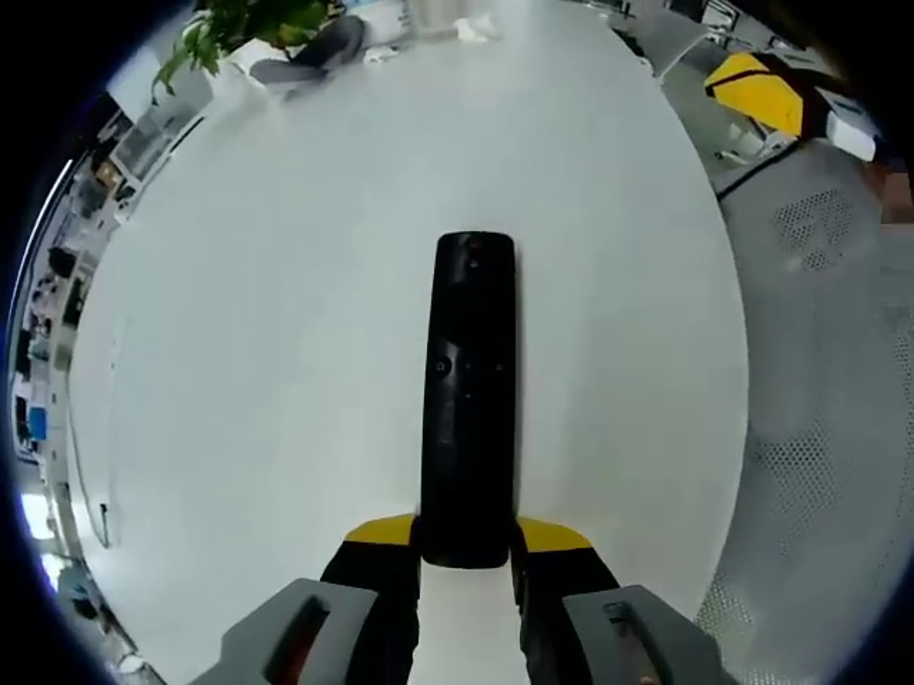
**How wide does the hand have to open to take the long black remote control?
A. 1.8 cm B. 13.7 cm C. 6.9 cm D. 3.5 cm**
D

